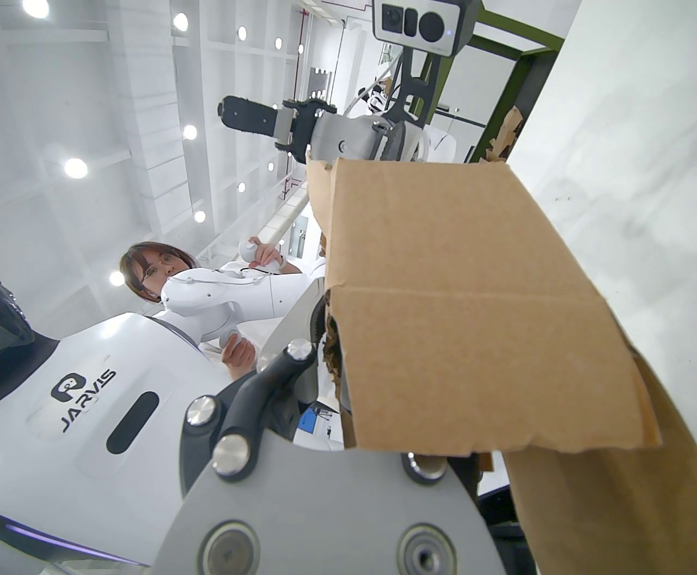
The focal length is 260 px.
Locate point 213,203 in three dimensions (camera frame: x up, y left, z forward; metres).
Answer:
(1.446, 2.500, 5.015)

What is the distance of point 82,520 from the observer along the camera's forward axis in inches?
8.40

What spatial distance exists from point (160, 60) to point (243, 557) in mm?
5426

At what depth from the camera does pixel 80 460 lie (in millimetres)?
229

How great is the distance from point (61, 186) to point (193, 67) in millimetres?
2632

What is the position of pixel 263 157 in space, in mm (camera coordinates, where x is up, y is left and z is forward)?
(2954, 1899, 6261)

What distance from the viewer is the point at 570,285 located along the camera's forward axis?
6.7 centimetres

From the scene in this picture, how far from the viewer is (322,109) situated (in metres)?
0.196

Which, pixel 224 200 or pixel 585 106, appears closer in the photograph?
pixel 585 106

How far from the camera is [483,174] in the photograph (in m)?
0.111

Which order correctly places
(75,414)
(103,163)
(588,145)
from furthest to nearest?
(103,163), (588,145), (75,414)

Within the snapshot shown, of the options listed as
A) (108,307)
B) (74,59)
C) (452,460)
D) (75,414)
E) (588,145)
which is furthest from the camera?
(108,307)

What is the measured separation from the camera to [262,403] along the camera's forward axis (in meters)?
0.069

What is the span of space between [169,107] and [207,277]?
4.928 meters

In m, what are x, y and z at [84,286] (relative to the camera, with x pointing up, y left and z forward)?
(-0.120, 3.516, 3.369)

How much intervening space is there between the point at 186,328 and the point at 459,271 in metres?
0.482

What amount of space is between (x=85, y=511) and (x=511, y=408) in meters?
0.382

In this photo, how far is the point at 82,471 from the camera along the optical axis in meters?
0.227

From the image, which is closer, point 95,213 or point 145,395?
point 145,395

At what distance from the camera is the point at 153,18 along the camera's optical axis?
3.198 metres

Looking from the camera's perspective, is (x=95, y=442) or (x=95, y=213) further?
(x=95, y=213)

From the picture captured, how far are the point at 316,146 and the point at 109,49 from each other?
5032 mm

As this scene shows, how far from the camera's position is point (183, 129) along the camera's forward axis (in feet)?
14.126
